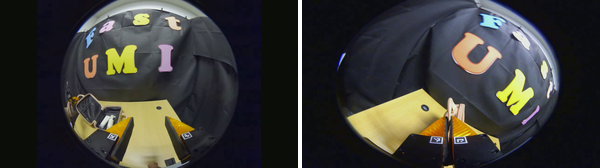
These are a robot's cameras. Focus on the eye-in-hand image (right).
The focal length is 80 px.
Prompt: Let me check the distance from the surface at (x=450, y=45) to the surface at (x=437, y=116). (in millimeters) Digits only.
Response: 498

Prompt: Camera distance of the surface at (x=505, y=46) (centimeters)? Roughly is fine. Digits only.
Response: 34

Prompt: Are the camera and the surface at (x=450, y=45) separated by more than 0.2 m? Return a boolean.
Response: true

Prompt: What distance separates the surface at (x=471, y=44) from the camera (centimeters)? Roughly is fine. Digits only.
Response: 39

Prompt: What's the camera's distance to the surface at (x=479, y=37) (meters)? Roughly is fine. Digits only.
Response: 0.37

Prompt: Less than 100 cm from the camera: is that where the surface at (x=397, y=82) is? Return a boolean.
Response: true

